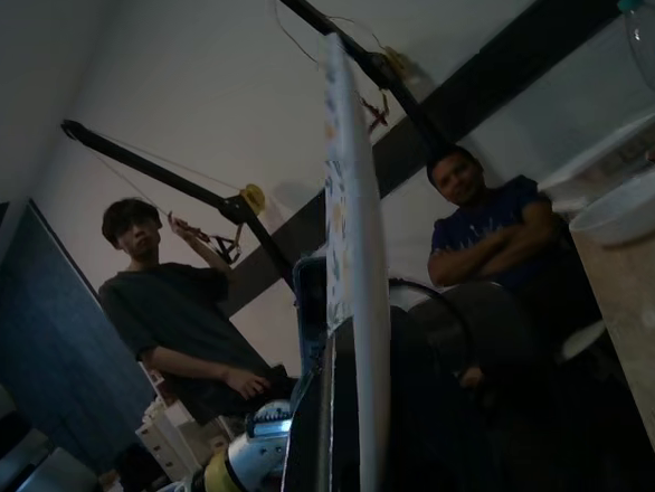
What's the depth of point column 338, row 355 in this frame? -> It's roughly 7.5 cm from the lens.
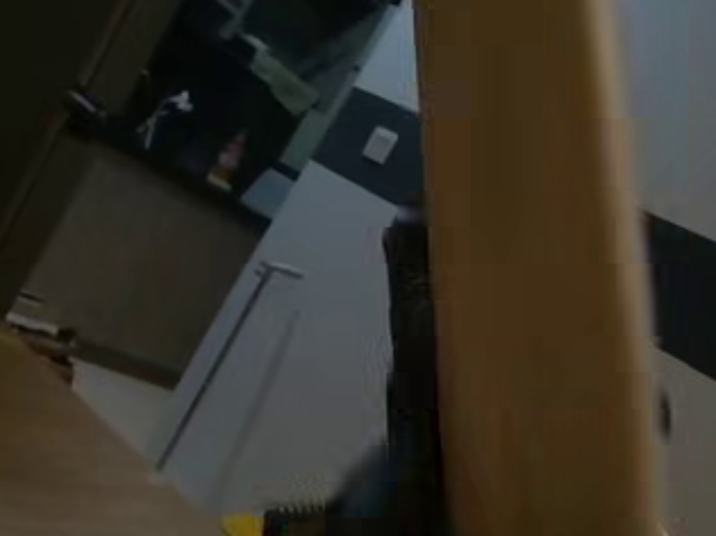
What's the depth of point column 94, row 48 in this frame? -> It's roughly 97.7 cm from the lens.
